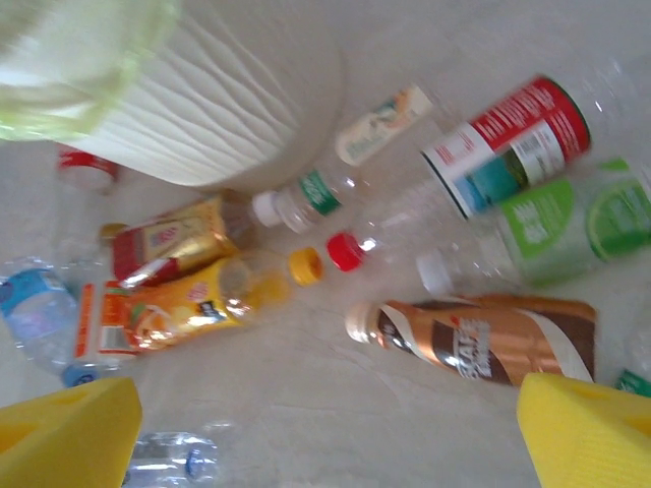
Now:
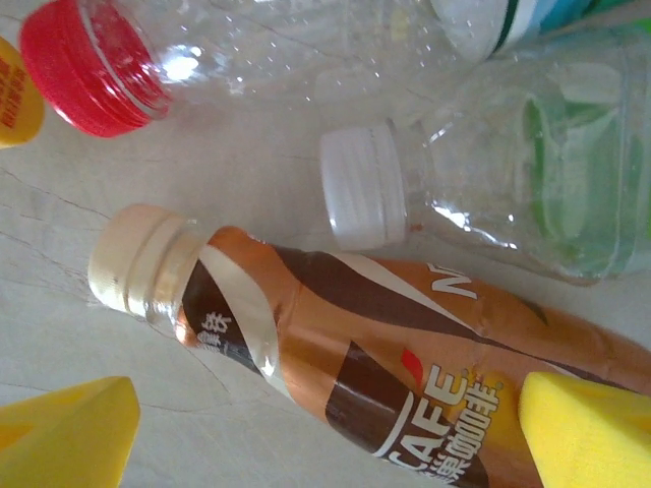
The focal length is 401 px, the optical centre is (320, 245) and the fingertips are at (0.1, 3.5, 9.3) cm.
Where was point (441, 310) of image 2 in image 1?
[466, 302]
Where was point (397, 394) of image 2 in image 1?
[451, 332]
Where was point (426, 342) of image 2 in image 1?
[459, 311]
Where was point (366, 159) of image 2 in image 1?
[433, 261]
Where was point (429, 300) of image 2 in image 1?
[462, 300]
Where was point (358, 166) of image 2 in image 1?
[430, 265]
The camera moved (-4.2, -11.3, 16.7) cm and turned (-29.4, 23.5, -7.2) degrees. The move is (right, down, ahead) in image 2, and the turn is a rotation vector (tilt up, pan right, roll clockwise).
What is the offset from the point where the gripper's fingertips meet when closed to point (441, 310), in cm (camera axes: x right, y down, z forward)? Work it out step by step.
Same point in image 1: (466, 302)
Lens distortion: small
With the camera's turn undone = (466, 302) rotated by (29.4, -23.5, 7.2) degrees = (301, 97)
Disparity in y = 97 - 310 = -213 px
Pixels from centre = 97 - 245 = -148 px
Depth = (focal length * move down - pixels from centre * move ahead) / disparity = (401 * (-11.3) - (-148) * 16.7) / (-213) = (-4531.3 - (-2471.6)) / (-213) = -2059.7 / (-213) = 9.7 cm
Right of the camera = (x - centre x) * depth / focal length = (441 - 320) * 9.7 / 401 = 2.9 cm
Down from the camera = (y - centre y) * depth / focal length = (310 - 245) * 9.7 / 401 = 1.6 cm
Offset = (right, down, depth) - fingertips = (2.9, 1.6, 9.7) - (0.1, 3.5, 9.3) = (2.8, -1.9, 0.4) cm
Between the fingers? maybe
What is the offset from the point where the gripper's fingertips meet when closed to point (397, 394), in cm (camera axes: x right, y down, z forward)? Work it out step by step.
Same point in image 1: (451, 332)
Lens distortion: small
With the camera's turn undone = (451, 332) rotated by (29.4, -23.5, 7.2) degrees = (281, 125)
Disparity in y = 125 - 394 = -269 px
Pixels from centre = 125 - 245 = -120 px
Depth = (focal length * move down - pixels from centre * move ahead) / disparity = (401 * (-11.3) - (-120) * 16.7) / (-269) = (-4531.3 - (-2004)) / (-269) = -2527.3 / (-269) = 9.4 cm
Right of the camera = (x - centre x) * depth / focal length = (397 - 320) * 9.4 / 401 = 1.8 cm
Down from the camera = (y - centre y) * depth / focal length = (394 - 245) * 9.4 / 401 = 3.5 cm
Offset = (right, down, depth) - fingertips = (1.8, 3.5, 9.4) - (0.1, 3.5, 9.3) = (1.7, 0.0, 0.1) cm
Between the fingers? yes
